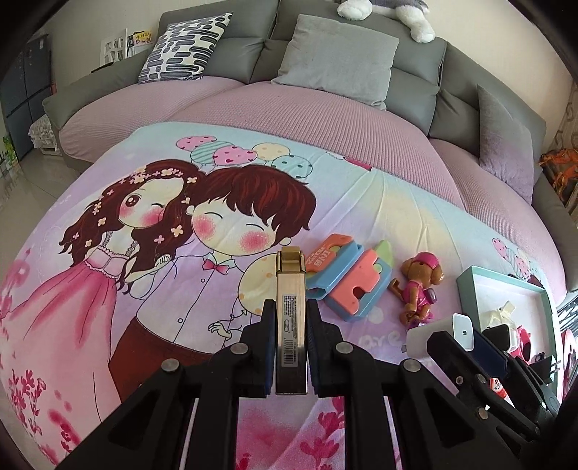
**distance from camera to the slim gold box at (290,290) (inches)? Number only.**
4.5

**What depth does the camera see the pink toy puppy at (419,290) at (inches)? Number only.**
7.4

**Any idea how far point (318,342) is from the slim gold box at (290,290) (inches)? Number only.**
1.4

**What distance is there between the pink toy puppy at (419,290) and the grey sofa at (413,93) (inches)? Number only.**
34.3

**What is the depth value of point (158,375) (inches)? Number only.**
2.2

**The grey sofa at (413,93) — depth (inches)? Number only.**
26.0

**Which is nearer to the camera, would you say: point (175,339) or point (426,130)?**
point (175,339)

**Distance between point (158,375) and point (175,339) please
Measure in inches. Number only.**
4.2

